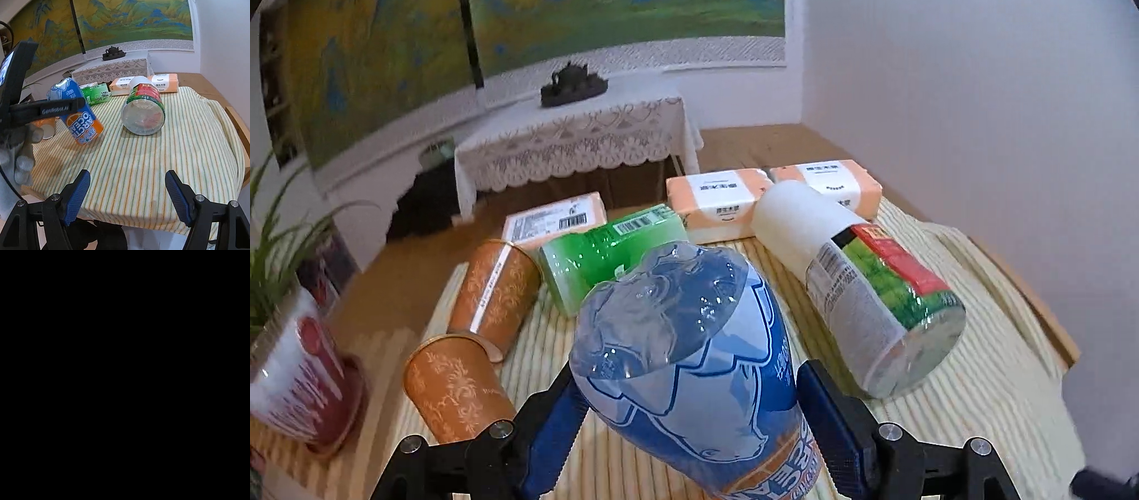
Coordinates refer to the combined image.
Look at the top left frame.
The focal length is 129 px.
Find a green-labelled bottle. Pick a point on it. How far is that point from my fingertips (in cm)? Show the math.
Where the fingertips would meet: pixel (128, 173), depth ≈ 12.9 cm
Green-labelled bottle: pixel (143, 110), depth ≈ 22.6 cm
Forward = object depth − fingertip depth = 22.6 − 12.9 = 9.7 cm
Right of the fingertips ≈ 2.8 cm
Down from the fingertips ≈ -8.5 cm
Total distance = √(forward² + right² + down²) = √(9.7² + 2.8² + (-8.5)²) = 13.2 cm
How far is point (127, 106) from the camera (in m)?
0.225
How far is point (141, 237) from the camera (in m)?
0.618
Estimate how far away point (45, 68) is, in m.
1.644
